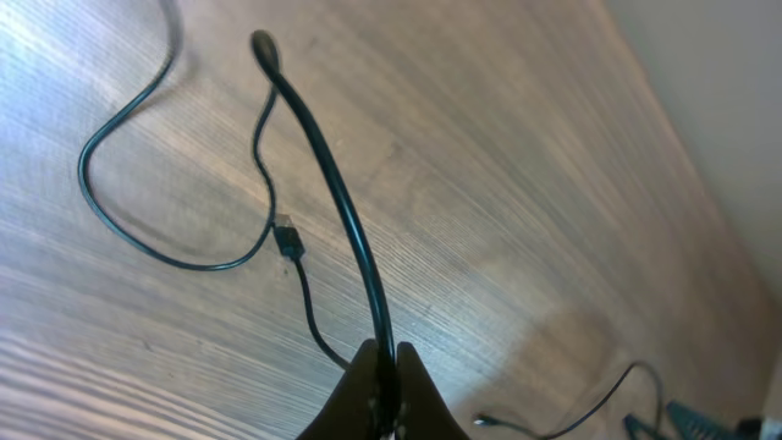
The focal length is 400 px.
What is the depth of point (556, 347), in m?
0.422
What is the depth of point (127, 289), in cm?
22.1
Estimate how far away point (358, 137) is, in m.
0.288
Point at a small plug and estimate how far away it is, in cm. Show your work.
Position in the image: (286, 234)
Edges: (278, 215), (296, 259)
Size in pixels = √((296 − 278)² + (259 − 215)²) = 48 px
Real size ≈ 3.2 cm
Depth = focal length × real size ÷ size in pixels = 400 × 3.2 ÷ 48 = 26.7 cm
